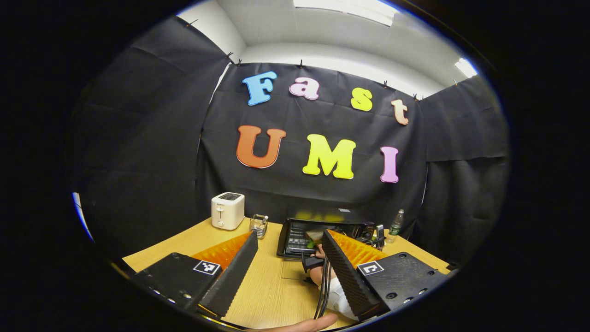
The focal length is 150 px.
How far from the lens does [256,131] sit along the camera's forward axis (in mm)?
903

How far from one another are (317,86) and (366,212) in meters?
1.09

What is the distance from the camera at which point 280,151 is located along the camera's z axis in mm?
905

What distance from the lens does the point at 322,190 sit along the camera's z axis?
0.88 meters

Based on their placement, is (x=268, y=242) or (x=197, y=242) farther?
(x=268, y=242)

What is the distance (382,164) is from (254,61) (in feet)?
4.85

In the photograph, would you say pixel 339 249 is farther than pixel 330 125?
No

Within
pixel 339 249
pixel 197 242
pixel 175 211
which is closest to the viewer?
pixel 339 249

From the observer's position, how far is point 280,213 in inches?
33.63

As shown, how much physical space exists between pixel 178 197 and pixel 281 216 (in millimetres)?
660

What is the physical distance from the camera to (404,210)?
0.85 metres

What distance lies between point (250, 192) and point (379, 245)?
75.7 cm

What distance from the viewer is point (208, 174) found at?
0.86 m

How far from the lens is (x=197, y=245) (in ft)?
1.24

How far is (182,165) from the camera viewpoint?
702mm

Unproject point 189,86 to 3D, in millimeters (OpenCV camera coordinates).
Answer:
(-634, -569, 586)

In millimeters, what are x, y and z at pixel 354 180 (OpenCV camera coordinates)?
(390, 81, 888)
